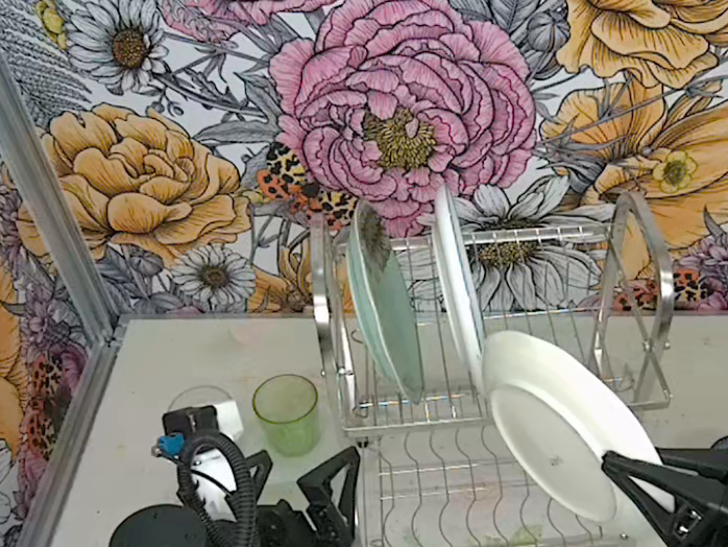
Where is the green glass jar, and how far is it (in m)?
(287, 405), 1.056 m
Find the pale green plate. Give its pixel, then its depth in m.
(382, 301), 0.846 m
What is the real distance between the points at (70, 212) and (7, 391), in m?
0.273
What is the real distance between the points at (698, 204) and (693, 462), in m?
0.709
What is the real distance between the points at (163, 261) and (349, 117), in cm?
38.9
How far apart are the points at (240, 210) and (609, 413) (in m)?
0.775
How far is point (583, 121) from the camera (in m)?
1.022
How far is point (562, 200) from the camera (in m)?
1.113
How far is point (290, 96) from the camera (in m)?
1.001
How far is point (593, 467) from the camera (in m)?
0.544
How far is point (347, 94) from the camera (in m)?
0.996
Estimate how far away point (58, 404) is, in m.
1.155
